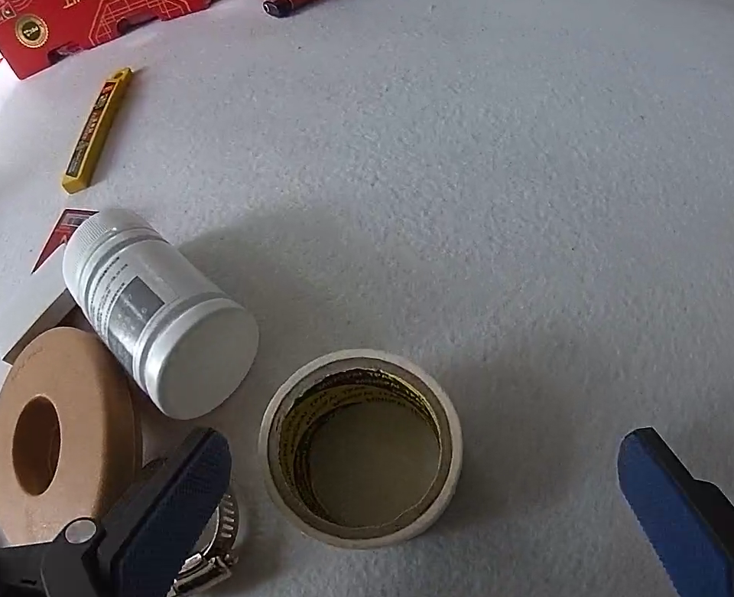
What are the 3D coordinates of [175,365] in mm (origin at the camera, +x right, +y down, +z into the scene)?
(-50, 17, 115)

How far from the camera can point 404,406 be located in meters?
0.133

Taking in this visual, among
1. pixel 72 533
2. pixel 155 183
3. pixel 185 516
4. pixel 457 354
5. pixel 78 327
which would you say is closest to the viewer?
pixel 72 533

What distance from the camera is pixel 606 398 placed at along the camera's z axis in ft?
0.415

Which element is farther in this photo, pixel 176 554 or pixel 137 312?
pixel 137 312

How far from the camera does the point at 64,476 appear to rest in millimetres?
113

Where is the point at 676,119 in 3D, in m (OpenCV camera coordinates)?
(0.142, -0.085, 0.175)

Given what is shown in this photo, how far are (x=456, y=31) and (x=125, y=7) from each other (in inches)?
9.64

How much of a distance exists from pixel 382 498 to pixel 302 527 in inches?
1.34

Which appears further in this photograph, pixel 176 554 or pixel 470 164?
pixel 470 164

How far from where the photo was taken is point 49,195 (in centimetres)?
21.1

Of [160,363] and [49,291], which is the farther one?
[49,291]

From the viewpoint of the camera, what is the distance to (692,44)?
0.202 m

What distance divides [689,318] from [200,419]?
166 mm

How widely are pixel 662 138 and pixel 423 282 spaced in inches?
5.08

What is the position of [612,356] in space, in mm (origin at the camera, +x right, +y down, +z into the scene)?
(76, 18, 132)

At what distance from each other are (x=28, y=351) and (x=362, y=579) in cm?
13.9

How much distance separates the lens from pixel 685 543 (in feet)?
0.217

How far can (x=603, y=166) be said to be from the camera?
0.166m

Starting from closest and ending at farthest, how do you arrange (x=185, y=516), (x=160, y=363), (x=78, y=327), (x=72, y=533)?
(x=72, y=533)
(x=185, y=516)
(x=160, y=363)
(x=78, y=327)

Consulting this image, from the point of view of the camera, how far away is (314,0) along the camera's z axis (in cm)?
25.7

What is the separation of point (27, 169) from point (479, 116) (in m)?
0.263

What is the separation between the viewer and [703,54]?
0.648 feet
